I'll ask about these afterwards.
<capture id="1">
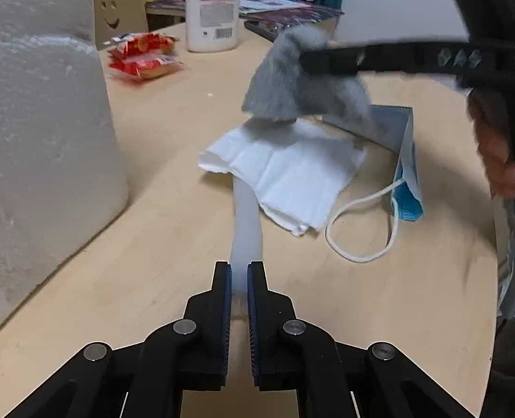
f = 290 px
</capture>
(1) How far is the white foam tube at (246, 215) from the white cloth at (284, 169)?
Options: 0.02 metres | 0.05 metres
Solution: 0.05 metres
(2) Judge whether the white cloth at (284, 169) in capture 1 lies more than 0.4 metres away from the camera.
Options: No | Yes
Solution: No
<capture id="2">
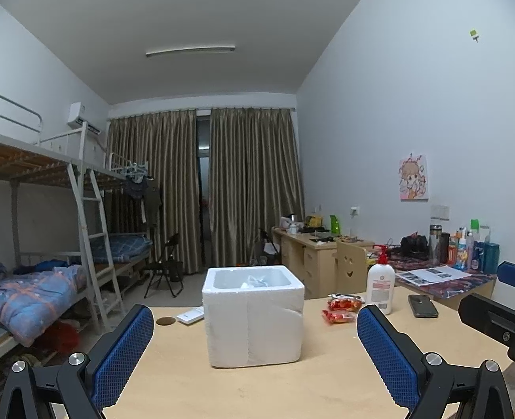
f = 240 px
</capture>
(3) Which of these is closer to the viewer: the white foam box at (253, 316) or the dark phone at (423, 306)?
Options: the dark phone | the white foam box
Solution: the white foam box
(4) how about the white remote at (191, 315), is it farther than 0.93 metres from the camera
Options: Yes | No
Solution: No
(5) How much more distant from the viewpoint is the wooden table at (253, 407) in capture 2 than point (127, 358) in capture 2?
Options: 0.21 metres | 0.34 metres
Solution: 0.21 metres
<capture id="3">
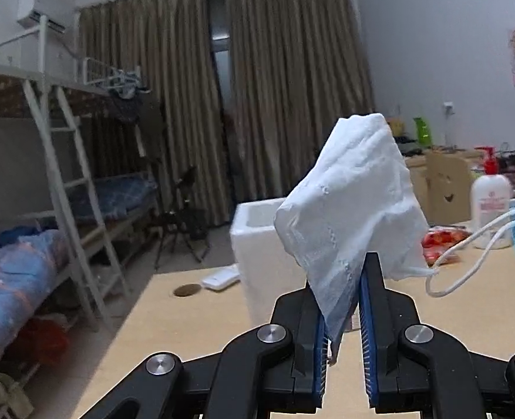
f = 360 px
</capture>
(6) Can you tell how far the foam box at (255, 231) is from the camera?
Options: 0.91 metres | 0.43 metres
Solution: 0.43 metres
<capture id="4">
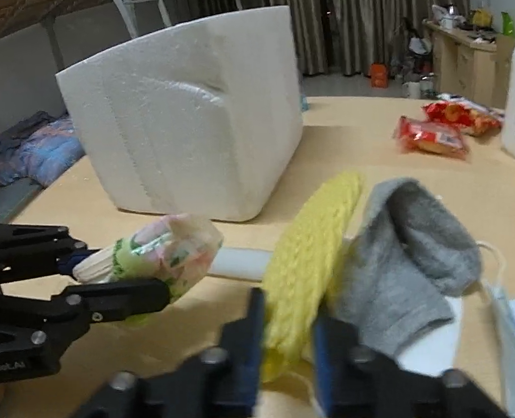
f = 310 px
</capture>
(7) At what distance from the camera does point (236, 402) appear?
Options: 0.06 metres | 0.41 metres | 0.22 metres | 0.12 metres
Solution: 0.06 metres
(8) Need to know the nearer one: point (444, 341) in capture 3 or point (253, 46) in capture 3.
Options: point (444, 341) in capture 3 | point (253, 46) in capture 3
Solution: point (444, 341) in capture 3
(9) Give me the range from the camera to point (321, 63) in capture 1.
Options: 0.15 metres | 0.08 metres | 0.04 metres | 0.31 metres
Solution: 0.15 metres
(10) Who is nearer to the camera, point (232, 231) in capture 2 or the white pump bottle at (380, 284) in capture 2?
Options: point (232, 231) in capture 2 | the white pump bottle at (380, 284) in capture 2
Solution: the white pump bottle at (380, 284) in capture 2
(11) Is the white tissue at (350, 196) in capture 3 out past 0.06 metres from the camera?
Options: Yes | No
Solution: Yes
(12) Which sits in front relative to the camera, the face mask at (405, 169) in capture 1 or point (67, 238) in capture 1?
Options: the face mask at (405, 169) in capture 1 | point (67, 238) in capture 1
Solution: point (67, 238) in capture 1
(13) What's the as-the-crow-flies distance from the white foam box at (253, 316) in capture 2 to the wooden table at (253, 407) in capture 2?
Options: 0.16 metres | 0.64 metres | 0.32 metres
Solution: 0.16 metres
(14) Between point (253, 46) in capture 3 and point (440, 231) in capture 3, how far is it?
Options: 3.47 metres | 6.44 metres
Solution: 3.47 metres
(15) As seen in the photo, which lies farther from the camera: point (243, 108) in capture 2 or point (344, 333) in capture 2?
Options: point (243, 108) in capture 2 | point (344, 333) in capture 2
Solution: point (243, 108) in capture 2
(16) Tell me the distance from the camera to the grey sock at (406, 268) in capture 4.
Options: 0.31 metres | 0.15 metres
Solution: 0.15 metres
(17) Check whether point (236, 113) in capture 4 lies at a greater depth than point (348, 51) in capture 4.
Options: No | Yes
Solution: No
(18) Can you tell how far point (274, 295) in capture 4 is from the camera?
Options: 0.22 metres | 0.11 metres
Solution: 0.11 metres
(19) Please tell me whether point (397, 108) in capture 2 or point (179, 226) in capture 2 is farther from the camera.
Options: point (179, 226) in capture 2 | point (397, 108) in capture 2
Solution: point (179, 226) in capture 2
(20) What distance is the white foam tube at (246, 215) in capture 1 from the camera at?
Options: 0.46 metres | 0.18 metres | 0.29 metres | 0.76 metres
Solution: 0.18 metres
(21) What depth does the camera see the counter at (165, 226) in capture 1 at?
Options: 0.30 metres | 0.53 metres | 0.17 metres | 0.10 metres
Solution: 0.17 metres
